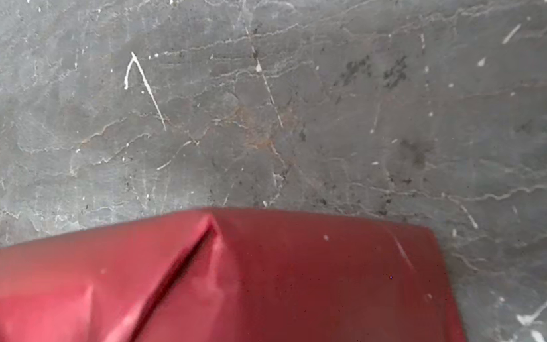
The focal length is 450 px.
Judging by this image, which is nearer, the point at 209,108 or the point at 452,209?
the point at 452,209

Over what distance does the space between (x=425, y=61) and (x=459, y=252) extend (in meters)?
0.073

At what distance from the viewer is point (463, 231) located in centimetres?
17.3

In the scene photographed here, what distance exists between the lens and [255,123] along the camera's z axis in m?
0.236

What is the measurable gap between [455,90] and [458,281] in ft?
0.224

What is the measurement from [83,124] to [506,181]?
11.38 inches

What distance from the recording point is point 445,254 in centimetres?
17.6

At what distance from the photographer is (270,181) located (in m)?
0.226

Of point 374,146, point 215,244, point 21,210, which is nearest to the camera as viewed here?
point 215,244

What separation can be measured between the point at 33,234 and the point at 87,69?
13.9 cm

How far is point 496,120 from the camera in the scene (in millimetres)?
170

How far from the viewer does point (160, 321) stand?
0.069 metres

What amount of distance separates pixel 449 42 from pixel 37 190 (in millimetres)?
335

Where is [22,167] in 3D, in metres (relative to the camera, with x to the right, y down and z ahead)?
(-0.229, -0.003, 0.388)

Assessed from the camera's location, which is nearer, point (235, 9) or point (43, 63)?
point (235, 9)

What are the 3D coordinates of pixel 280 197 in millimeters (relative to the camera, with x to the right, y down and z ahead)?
(2, 12, 222)

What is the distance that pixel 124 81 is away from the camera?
0.309m

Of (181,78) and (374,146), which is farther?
(181,78)

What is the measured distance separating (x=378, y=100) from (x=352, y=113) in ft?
0.043

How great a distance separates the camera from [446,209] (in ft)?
0.581

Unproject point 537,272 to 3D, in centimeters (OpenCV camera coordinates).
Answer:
(8.8, 3.2, 15.9)

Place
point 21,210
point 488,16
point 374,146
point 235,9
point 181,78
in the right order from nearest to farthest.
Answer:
point 488,16 < point 374,146 < point 235,9 < point 181,78 < point 21,210

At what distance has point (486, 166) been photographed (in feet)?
0.559
